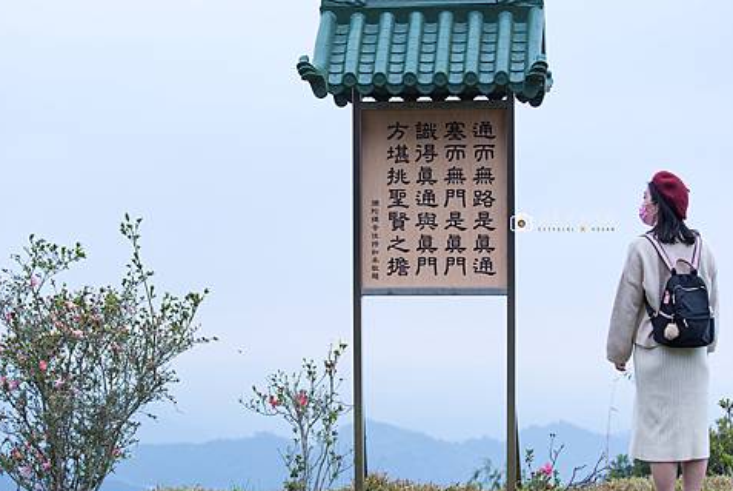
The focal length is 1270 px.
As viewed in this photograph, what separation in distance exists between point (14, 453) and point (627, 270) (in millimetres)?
4563

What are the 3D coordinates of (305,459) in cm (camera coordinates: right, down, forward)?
(-43, 150, 896)

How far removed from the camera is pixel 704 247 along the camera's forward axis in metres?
6.92

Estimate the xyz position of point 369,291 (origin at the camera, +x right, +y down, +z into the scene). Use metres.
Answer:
(0.02, 0.27, 7.57)

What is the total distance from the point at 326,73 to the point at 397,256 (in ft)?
3.81

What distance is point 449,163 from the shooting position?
7596 mm

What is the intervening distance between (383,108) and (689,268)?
2.07m

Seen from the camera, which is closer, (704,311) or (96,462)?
(704,311)

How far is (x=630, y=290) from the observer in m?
6.77

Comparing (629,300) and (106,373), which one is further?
(106,373)

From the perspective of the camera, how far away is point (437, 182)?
7.61 metres

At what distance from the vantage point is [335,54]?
7.48 meters

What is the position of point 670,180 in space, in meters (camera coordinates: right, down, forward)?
(1.64, -0.35, 6.80)

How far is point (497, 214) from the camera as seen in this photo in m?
7.56

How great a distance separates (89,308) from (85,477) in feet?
3.80

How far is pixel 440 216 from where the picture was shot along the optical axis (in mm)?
7604

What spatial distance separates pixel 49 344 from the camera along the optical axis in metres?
8.72

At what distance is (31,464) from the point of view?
348 inches

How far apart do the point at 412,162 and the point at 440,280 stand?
0.73 meters

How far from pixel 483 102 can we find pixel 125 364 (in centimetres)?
313
